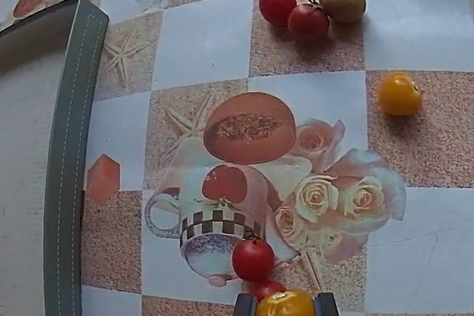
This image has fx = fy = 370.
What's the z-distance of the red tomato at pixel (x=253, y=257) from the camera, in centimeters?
about 17.8 cm
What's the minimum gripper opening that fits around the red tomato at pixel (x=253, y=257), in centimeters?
about 2.1 cm
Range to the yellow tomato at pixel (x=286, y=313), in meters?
about 0.107 m
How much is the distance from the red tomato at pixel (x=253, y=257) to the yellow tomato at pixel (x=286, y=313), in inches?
about 2.9 in
